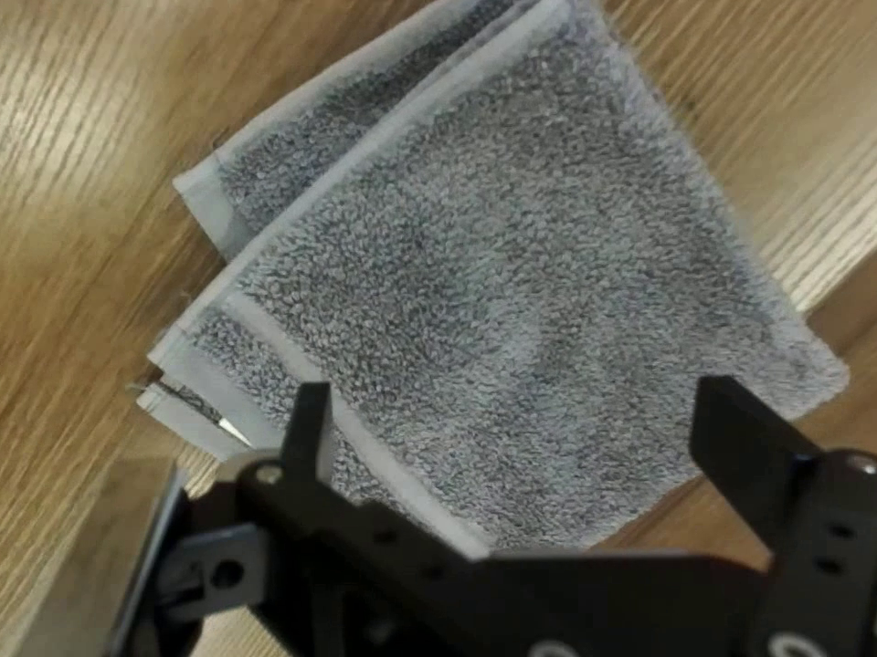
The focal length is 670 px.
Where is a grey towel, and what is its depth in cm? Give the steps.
Position in the image: (506, 276)
Edges: (347, 446), (711, 179)
Size in pixels = sqrt((711 - 347)^2 + (446 - 179)^2) = 451 px
Actual size: about 15.4 cm
Depth = focal length * actual size / size in pixels = 670 * 15.4 / 451 = 22.9 cm
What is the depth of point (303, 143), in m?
0.21
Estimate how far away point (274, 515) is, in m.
0.10
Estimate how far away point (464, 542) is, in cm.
26.5
